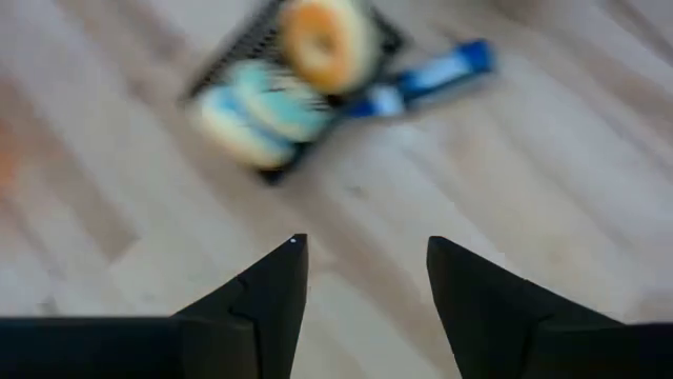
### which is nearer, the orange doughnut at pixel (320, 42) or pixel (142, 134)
The orange doughnut at pixel (320, 42) is closer to the camera.

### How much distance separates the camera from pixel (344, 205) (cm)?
Depth: 30.6 cm.

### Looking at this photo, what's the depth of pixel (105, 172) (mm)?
The depth is 351 mm.

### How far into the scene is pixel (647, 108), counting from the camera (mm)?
About 269 mm from the camera.

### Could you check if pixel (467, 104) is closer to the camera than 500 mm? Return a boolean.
True

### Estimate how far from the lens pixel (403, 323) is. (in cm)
29.1 cm or so.

